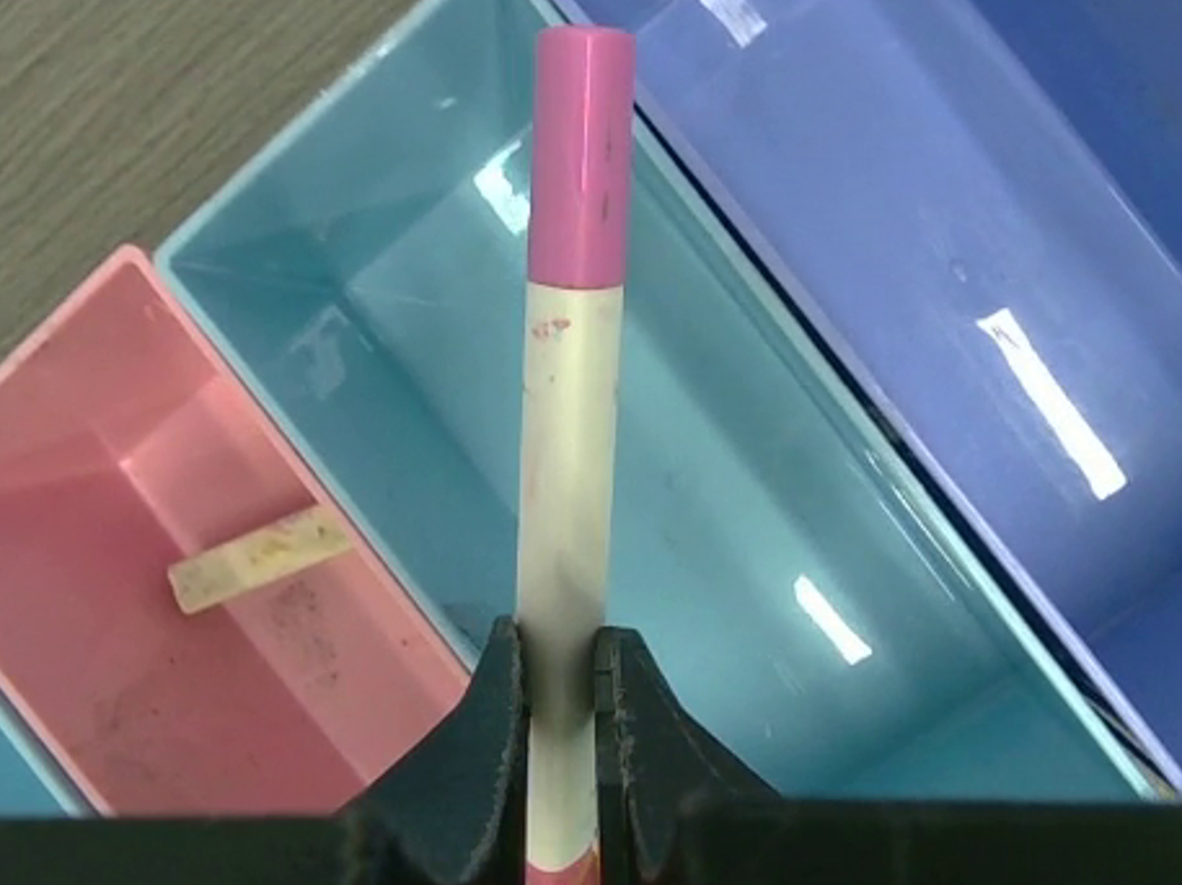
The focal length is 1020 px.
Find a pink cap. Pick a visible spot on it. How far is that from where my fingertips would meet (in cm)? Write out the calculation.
Where the fingertips would meet: at (574, 640), depth ≈ 14.9 cm
Pink cap: at (585, 63), depth ≈ 11.7 cm
Forward = object depth - fingertip depth = 11.7 - 14.9 = -3.2 cm
Right of the fingertips ≈ 0.2 cm
Down from the fingertips ≈ -7.0 cm
Distance = sqrt(forward^2 + right^2 + down^2) = sqrt((-3.2)^2 + 0.2^2 + (-7.0)^2) = 7.7 cm
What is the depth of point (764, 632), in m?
0.226
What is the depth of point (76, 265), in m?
0.242
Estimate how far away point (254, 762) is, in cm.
22.2
